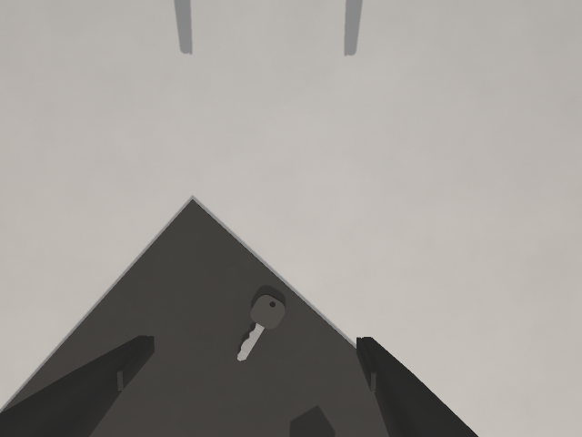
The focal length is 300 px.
<question>At what distance from the camera does the key @ (263, 320) appear?</question>
<answer>Roughly 21 cm.</answer>
<question>Find the depth of pixel (346, 84).</question>
<answer>Roughly 20 cm.</answer>
<question>Give me the range from the camera to pixel (180, 261).</question>
<answer>Roughly 21 cm.</answer>
<question>How far does the key @ (263, 320) sit from pixel (346, 84)?</question>
<answer>Roughly 17 cm.</answer>
<question>Say the depth of pixel (538, 142).</question>
<answer>Roughly 20 cm.</answer>
